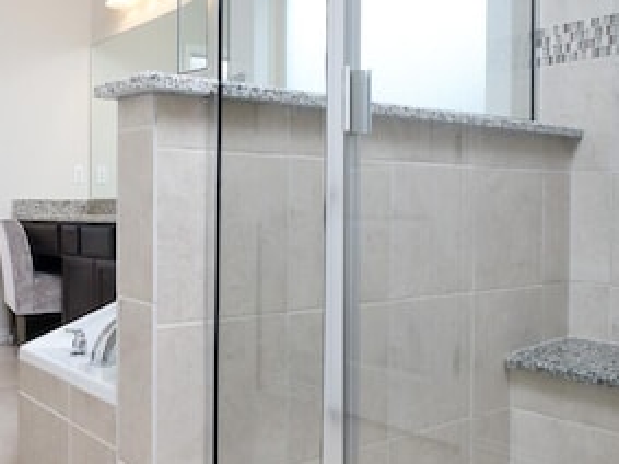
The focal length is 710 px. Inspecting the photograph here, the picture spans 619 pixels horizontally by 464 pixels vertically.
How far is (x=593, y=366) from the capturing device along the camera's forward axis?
161 centimetres

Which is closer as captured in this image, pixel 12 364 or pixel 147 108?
pixel 147 108

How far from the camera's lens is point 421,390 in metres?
1.34

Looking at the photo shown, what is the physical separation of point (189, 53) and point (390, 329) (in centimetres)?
72

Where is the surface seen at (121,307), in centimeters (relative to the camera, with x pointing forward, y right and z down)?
(129, -36, 14)

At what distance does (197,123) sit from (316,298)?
1.24 ft

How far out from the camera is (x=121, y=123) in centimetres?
127

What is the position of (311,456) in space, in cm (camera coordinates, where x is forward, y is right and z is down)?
(120, 0, 37)

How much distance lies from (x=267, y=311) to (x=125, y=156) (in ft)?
1.27

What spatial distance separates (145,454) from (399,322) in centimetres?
50

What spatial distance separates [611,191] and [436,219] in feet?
1.81

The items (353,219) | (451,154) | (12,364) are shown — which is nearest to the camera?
(353,219)

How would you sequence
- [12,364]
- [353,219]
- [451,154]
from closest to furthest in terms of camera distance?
[353,219], [451,154], [12,364]

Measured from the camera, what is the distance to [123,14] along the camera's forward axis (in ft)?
13.1

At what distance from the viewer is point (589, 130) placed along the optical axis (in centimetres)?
178

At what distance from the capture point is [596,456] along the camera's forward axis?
1563 millimetres

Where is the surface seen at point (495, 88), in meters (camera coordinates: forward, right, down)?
(1.71, 0.40, -0.32)

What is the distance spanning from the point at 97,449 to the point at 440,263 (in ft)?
2.56

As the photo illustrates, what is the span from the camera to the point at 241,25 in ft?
4.33

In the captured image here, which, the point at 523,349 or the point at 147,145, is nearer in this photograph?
the point at 147,145

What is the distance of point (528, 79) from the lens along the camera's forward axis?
1885mm

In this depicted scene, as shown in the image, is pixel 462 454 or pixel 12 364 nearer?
pixel 462 454

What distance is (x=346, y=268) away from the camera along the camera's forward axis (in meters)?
1.14
